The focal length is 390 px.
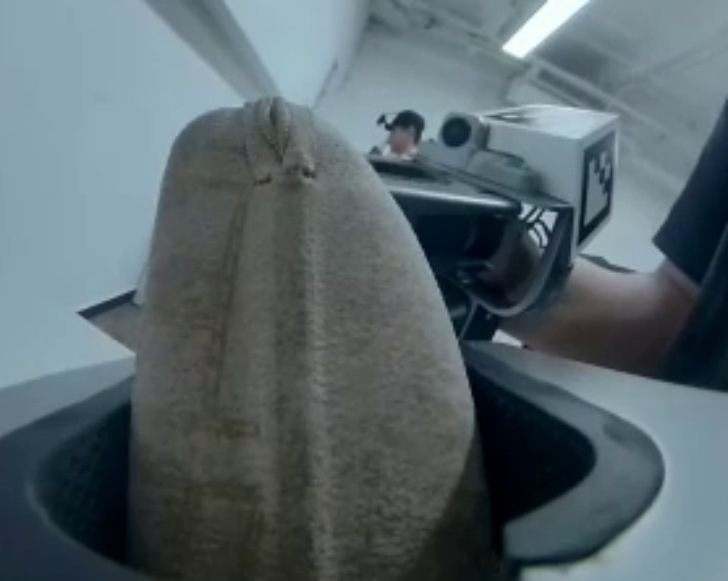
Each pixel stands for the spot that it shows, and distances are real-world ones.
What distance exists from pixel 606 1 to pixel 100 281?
14.167ft

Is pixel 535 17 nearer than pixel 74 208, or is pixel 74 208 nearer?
pixel 74 208

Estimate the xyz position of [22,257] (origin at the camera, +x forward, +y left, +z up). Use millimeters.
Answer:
(1059, 1119, 29)

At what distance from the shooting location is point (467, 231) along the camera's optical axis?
180 mm

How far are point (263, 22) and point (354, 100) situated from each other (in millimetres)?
3238

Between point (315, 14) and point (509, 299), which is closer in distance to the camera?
point (509, 299)

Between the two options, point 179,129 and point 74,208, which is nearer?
point 74,208

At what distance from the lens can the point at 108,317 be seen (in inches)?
73.09

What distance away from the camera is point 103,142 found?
3.808 feet

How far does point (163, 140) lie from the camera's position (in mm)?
1571

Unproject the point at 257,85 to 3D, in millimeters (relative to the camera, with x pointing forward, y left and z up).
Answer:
(2328, 701, 1349)

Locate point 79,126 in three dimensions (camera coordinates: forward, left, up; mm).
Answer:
(997, 912, 470)

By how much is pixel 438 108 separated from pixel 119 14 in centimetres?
429.5

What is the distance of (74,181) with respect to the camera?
3.695ft

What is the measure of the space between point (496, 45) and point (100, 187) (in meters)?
4.244

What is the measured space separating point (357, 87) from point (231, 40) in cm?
326.0

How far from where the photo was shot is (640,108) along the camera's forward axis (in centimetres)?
400.4

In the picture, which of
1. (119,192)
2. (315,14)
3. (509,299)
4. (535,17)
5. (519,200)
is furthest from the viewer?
(535,17)

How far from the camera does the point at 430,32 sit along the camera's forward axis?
3.995 metres

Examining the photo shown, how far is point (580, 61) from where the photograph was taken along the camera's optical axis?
3.661 meters

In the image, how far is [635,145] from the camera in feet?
14.618

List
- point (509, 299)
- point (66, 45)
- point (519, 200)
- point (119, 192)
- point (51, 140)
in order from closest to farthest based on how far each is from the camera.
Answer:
point (519, 200)
point (509, 299)
point (66, 45)
point (51, 140)
point (119, 192)

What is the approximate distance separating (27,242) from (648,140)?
5.905 metres
